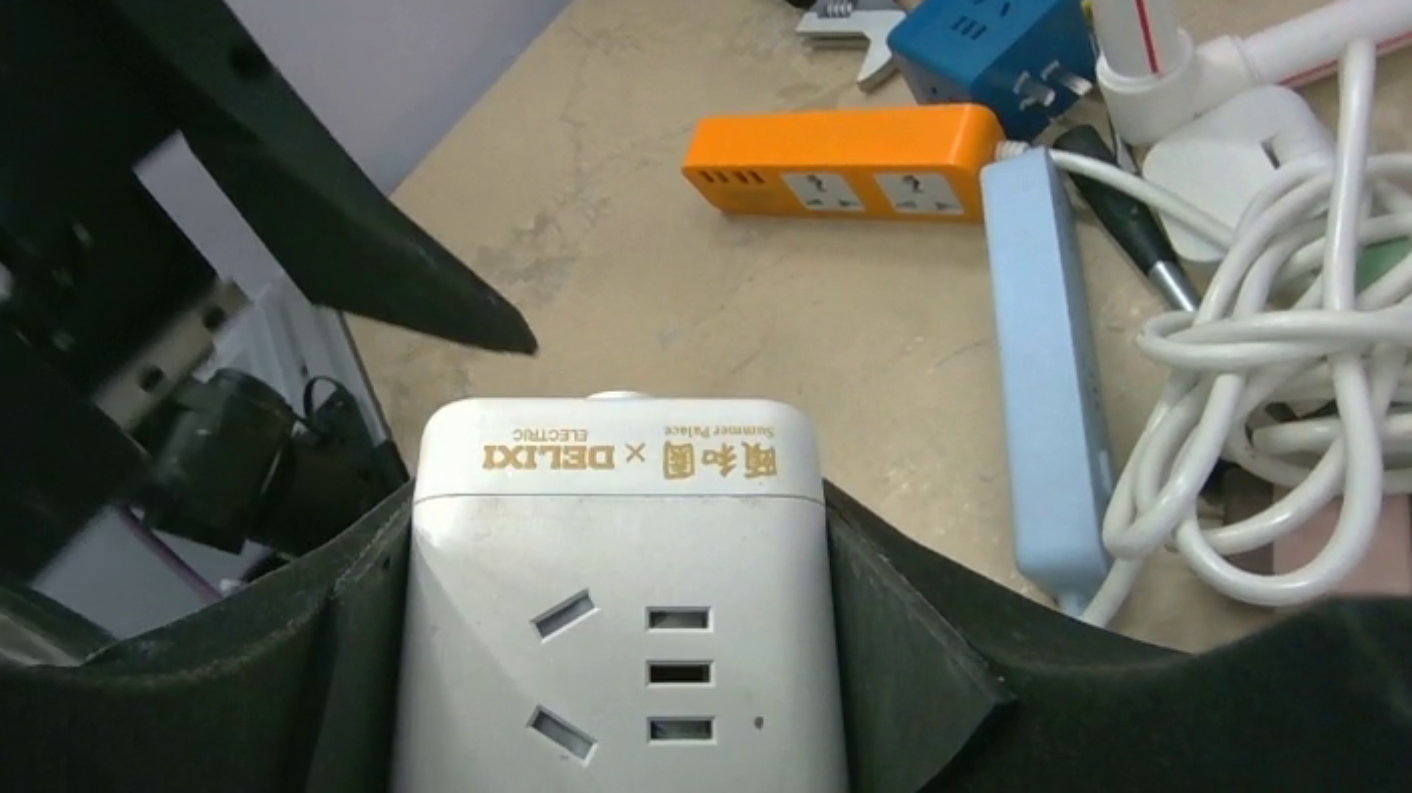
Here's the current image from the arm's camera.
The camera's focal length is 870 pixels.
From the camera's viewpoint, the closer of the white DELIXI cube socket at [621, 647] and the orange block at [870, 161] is the white DELIXI cube socket.
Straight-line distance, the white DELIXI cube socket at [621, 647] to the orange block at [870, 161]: 32.2 centimetres.
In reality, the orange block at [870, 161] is 5.4 centimetres wide.
